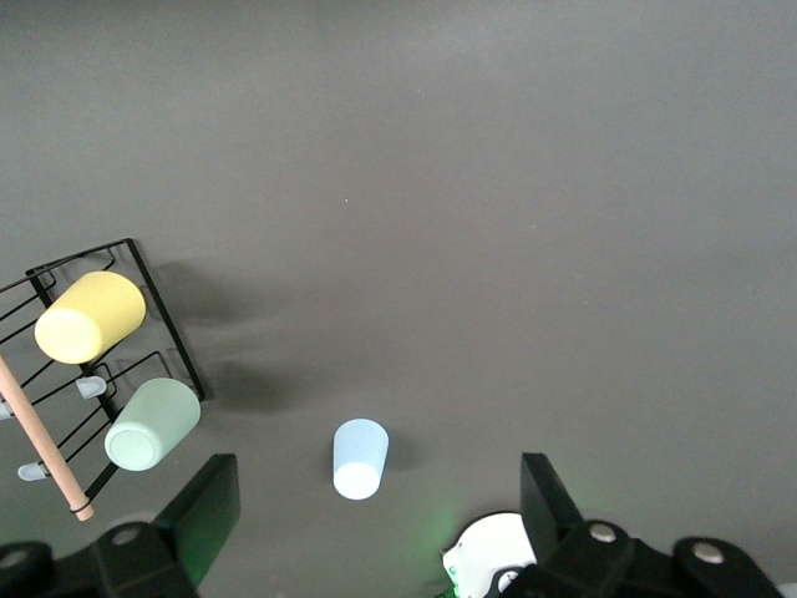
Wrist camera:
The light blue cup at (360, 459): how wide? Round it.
3 in.
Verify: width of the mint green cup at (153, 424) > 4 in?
No.
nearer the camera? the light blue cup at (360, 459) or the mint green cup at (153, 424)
The mint green cup.
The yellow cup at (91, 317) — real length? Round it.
5 in.
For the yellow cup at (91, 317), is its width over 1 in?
Yes.
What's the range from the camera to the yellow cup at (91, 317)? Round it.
18 in.
